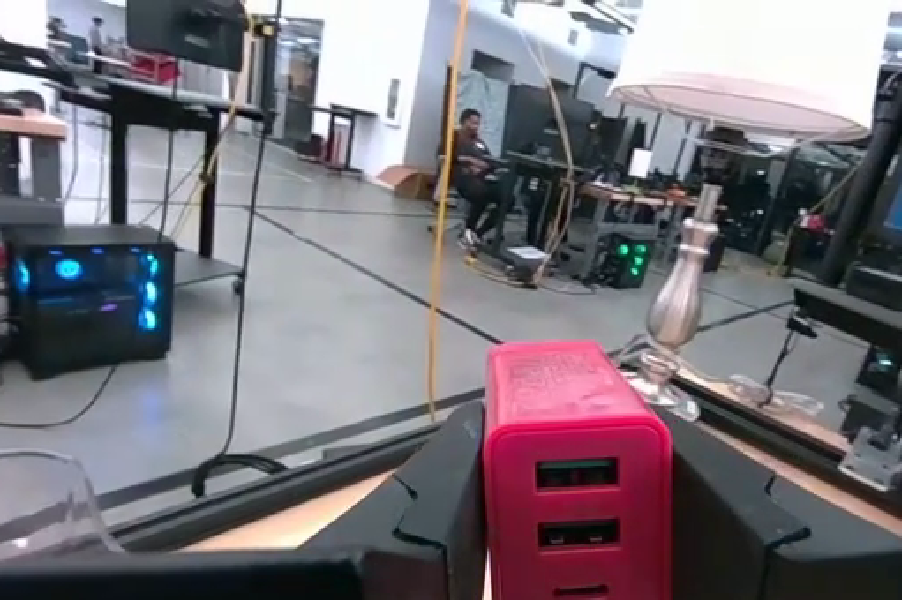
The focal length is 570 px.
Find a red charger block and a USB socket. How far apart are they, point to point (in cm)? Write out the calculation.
Red charger block: pixel (579, 440), depth ~ 8.1 cm
USB socket: pixel (586, 473), depth ~ 8.2 cm
Offset across the image ~ 0.5 cm
Depth offset = 8.2 - 8.1 = 0.1 cm
Total distance = sqrt(offset across the image**2 + depth offset**2) = sqrt(0.5**2 + 0.1**2) = 0.5 cm
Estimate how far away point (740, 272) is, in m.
5.983
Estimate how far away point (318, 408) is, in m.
2.133
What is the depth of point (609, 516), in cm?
8.3
